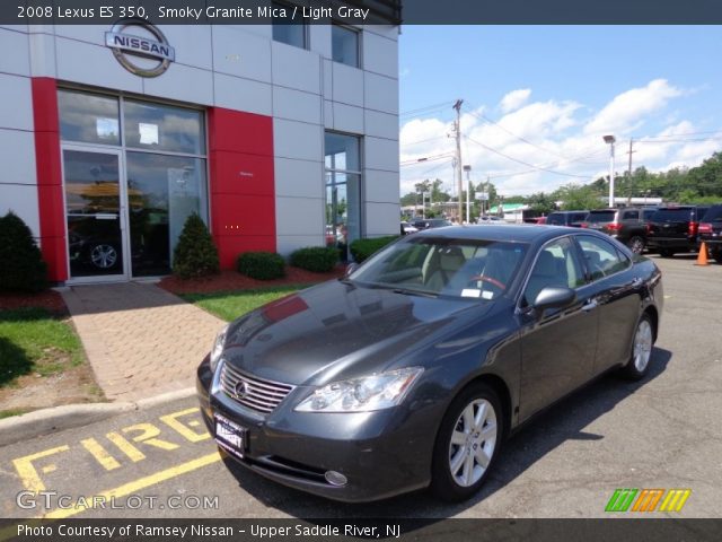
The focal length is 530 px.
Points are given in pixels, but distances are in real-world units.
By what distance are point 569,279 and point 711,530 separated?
76.3 inches

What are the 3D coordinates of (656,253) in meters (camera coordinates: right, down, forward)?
(12.32, -0.73, 21.97)

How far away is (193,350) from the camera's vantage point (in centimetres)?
603

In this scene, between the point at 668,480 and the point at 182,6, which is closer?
the point at 668,480

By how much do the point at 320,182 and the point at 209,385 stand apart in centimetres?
1040

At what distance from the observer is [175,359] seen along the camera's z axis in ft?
18.7

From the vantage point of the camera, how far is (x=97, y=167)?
9930mm

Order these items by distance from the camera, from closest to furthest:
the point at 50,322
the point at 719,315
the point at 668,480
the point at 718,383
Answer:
1. the point at 668,480
2. the point at 718,383
3. the point at 50,322
4. the point at 719,315

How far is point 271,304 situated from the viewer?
4.11m

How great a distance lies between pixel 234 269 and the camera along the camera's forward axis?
11.4 m

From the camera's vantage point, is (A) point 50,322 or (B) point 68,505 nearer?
(B) point 68,505

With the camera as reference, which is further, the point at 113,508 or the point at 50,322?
the point at 50,322

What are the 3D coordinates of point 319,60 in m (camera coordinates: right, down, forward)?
(-1.03, -5.28, 13.20)

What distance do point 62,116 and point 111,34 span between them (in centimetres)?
176

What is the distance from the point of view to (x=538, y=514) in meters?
2.91

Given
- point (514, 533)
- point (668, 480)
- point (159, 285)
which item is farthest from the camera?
point (159, 285)

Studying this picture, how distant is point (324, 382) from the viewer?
2727mm

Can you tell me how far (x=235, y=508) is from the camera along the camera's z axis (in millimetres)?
2984

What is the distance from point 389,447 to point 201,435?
196 centimetres

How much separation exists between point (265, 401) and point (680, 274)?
14.3 metres

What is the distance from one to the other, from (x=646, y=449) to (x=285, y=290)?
7.07 m

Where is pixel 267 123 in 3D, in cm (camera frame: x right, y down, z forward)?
(-214, -338, 1209)

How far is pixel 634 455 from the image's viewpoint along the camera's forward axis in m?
3.58
